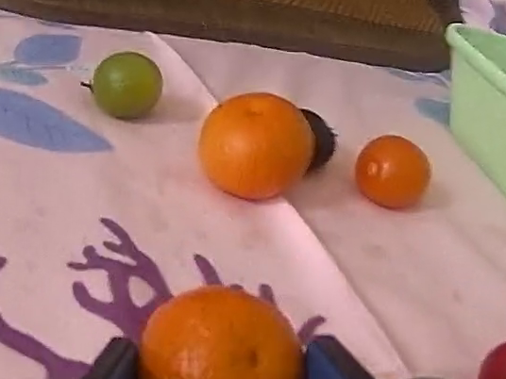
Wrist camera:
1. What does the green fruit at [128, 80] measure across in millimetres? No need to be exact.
27
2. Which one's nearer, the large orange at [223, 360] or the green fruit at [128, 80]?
large orange
